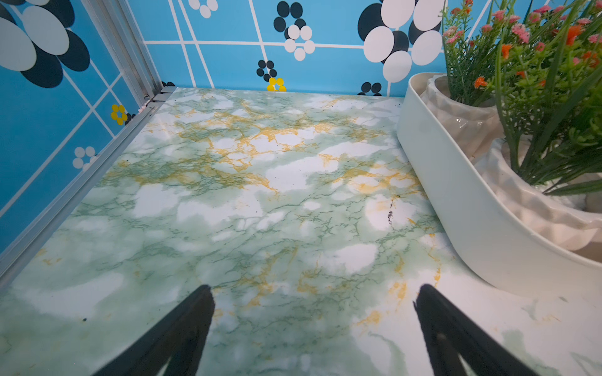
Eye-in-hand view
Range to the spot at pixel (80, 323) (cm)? around 14.9 cm
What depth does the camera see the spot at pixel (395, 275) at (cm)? around 18.6 cm
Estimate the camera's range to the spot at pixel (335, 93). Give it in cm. around 43.3 cm
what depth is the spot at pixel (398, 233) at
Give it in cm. around 21.3 cm
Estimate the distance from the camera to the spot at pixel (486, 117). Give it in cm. around 22.4 cm
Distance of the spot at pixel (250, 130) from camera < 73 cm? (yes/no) yes
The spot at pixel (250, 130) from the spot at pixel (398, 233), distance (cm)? around 23.2 cm
